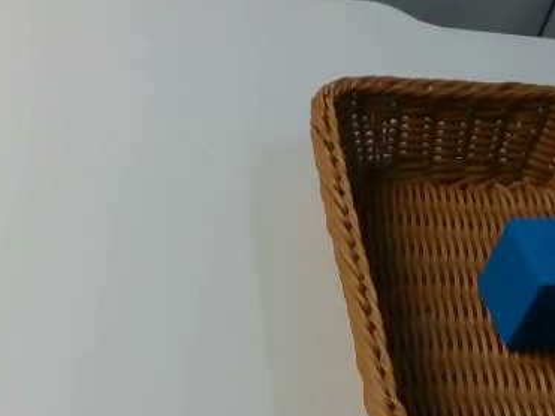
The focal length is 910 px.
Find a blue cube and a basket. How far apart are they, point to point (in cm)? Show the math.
Blue cube: at (554, 282), depth ≈ 46.8 cm
Basket: at (349, 250), depth ≈ 47.9 cm
Difference across the image ≈ 10.2 cm
Depth difference = 47.9 − 46.8 = 1.1 cm
Distance = √(difference across the image² + depth difference²) = √(10.2² + 1.1²) = 10.3 cm
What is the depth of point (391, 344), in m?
0.507
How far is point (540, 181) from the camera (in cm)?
60.0
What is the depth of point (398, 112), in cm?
57.9
